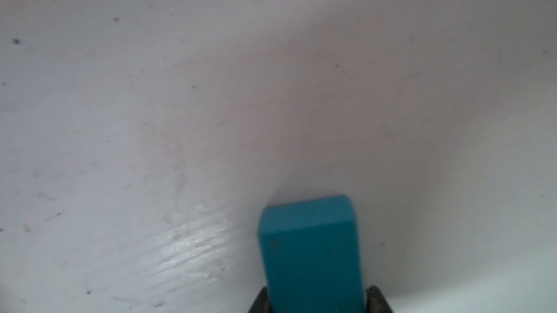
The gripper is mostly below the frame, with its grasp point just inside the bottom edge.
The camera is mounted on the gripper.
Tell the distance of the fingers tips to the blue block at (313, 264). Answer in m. Approx. 0.025 metres
